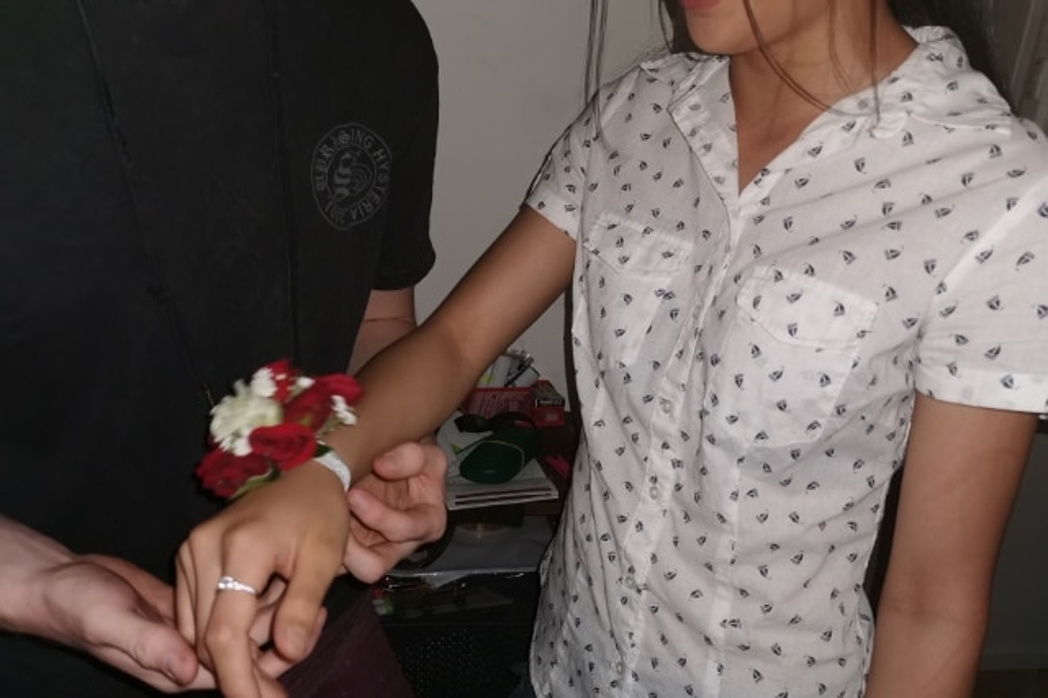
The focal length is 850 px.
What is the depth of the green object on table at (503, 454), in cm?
166.4
